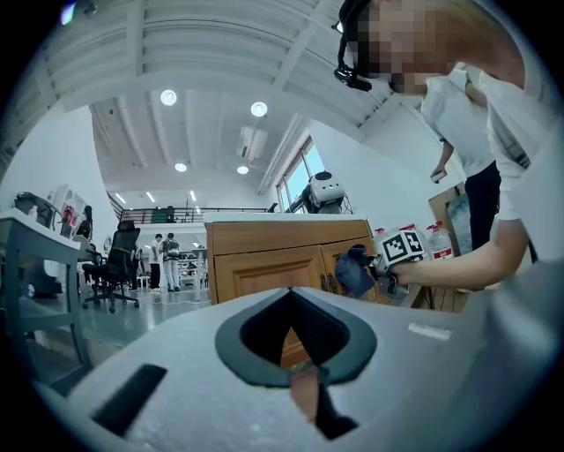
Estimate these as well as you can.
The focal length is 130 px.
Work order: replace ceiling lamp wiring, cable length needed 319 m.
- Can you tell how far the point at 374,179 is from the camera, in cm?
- 225cm
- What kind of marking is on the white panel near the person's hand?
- A black and white square marker pattern
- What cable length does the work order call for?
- The work order calls for 319 m of cable.
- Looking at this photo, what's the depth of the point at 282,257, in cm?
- 31cm
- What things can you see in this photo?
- I can see a wooden cabinet, a black office chair, a grey table, ceiling lights, windows and several people.
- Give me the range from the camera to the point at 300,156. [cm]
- 499cm
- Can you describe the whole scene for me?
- This is a wide fisheye view of a bright, high-ceilinged indoor space with white walls and round ceiling lights. A wooden cabinet stands in the middle, and a person in a white top reaches in from the right. Other people, a desk chair and a table can be seen farther back and to the left.
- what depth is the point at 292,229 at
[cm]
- 35cm
